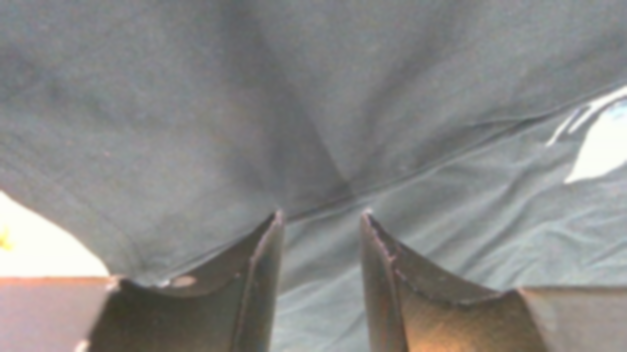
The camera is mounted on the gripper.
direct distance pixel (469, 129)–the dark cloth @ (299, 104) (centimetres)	8
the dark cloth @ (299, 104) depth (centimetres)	14
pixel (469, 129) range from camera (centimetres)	14
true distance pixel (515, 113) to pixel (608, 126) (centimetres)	4
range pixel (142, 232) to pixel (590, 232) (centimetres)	25
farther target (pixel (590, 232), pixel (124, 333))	pixel (590, 232)
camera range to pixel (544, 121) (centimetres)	14
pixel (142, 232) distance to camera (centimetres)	18
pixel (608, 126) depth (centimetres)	14
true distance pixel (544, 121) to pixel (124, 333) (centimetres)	17
